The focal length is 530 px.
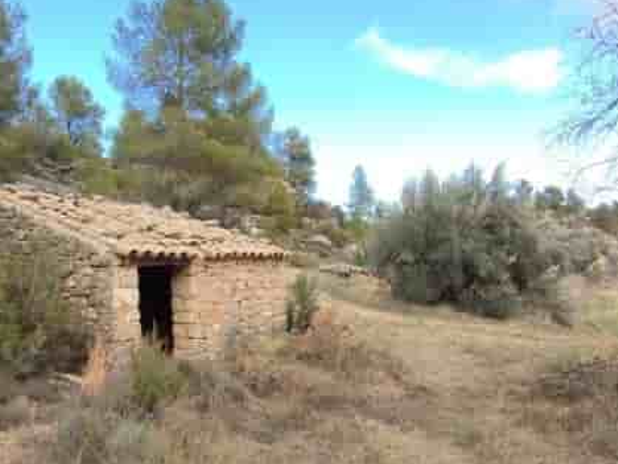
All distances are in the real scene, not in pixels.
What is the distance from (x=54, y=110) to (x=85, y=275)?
42.9 feet

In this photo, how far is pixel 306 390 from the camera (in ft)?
19.7

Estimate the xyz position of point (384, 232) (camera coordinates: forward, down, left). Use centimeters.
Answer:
(1528, 6, -199)

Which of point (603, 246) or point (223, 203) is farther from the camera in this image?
point (603, 246)

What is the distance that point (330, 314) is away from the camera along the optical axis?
30.5 feet

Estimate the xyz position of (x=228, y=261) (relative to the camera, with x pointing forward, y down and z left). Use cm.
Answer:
(798, 45, 126)

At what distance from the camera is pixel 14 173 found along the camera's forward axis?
1391 centimetres

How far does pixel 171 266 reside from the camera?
7.96m

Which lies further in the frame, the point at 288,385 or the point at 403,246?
the point at 403,246

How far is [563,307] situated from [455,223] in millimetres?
3491

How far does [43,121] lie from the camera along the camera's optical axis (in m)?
15.3

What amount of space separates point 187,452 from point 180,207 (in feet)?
44.5

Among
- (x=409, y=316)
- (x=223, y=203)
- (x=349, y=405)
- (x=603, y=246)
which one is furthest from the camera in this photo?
(x=603, y=246)

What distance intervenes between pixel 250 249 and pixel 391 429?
4141 millimetres

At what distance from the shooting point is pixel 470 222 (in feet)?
47.4

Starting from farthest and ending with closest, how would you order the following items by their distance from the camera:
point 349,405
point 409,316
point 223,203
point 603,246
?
point 603,246 > point 223,203 > point 409,316 > point 349,405

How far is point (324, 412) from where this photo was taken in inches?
214

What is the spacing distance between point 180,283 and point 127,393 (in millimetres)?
2832

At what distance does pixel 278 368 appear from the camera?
6.64 metres

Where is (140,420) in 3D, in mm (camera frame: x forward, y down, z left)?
(4454, 1692, 1516)

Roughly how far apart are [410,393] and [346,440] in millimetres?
1989

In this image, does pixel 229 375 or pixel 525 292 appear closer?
pixel 229 375

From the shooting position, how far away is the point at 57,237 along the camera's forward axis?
666cm
